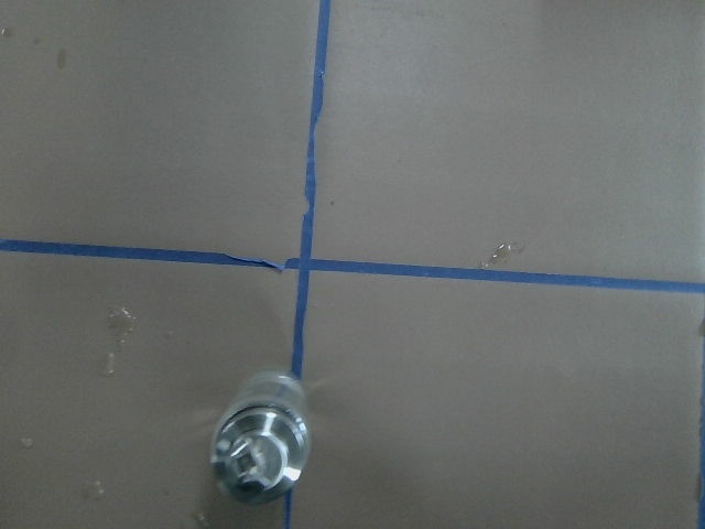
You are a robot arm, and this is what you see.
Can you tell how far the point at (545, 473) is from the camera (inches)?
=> 18.8 in
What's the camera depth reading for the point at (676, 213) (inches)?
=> 19.9 in
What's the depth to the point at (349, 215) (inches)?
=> 18.4 in
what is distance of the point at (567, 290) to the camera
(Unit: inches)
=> 19.2 in
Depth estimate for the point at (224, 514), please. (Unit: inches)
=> 17.4 in
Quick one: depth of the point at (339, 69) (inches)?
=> 18.6 in
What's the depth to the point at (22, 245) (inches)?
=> 17.1 in
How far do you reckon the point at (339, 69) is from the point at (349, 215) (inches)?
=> 5.3 in
